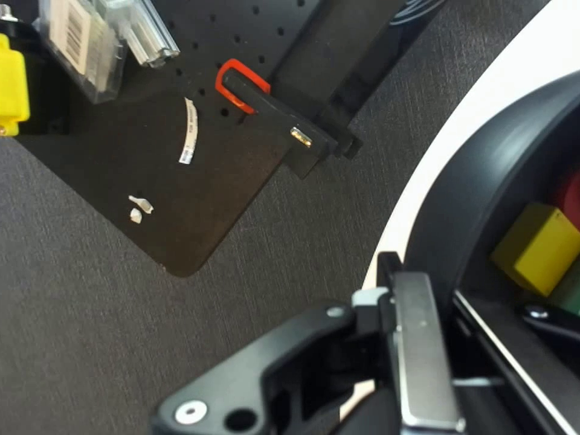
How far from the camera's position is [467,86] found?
3.115 feet

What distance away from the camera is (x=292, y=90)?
348mm

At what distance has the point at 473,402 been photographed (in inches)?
2.85

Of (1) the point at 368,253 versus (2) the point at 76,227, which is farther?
(2) the point at 76,227

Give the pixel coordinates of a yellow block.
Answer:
(539,249)

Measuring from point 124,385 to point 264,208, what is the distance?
0.757 metres

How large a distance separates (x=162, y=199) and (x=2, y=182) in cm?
123.5

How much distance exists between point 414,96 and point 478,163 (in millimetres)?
931

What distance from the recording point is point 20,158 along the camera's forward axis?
136.7 cm

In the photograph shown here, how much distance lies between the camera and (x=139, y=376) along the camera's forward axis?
1410 mm

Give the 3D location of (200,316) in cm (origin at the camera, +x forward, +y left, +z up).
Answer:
(130.8, 25.7, -28.9)

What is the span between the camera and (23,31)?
394mm

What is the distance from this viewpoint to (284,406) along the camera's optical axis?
0.091 meters

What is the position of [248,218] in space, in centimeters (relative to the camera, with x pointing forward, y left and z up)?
(119.7, 11.1, -0.3)

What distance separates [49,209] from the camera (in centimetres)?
137.6

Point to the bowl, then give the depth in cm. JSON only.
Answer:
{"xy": [481, 175], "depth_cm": 12.5}

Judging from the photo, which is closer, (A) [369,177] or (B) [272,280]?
(A) [369,177]

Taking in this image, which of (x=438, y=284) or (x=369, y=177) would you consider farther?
(x=369, y=177)

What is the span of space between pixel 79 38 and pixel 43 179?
115.3 cm
